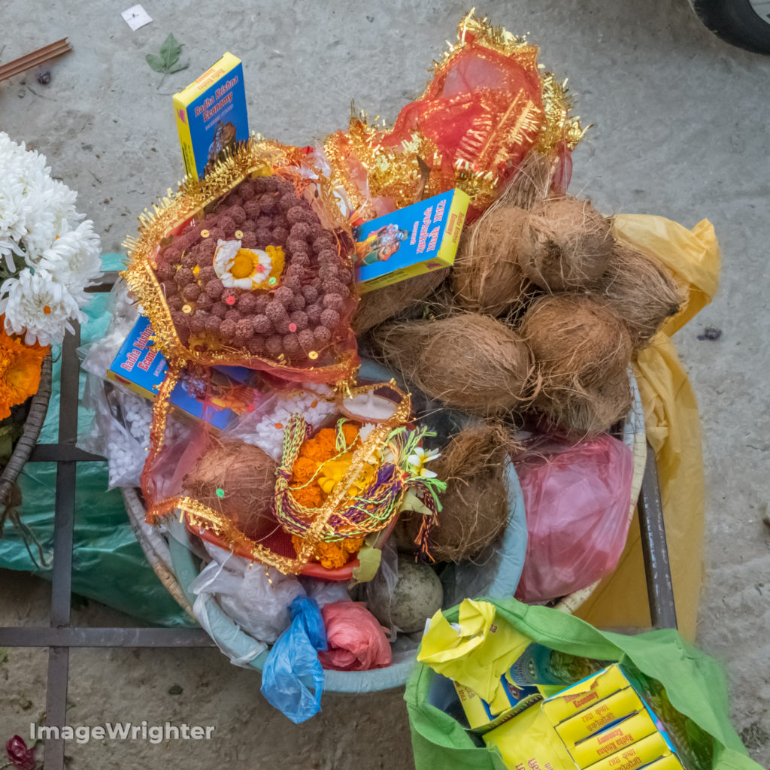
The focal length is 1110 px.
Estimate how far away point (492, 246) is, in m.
0.932
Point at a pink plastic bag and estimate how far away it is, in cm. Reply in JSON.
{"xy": [573, 513], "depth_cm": 95.8}
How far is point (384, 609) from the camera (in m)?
0.935
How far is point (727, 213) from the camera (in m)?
1.359
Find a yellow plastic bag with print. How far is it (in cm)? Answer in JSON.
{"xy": [665, 433], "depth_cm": 107.1}
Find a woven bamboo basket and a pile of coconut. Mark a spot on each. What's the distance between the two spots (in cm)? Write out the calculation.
Woven bamboo basket: pixel (404, 666), depth ≈ 89.3 cm
Pile of coconut: pixel (519, 339), depth ≈ 93.6 cm
Difference across the image ≈ 28.3 cm
Depth difference = 93.6 - 89.3 = 4.3 cm
Total distance = sqrt(difference across the image^2 + depth difference^2) = sqrt(28.3^2 + 4.3^2) = 28.6 cm
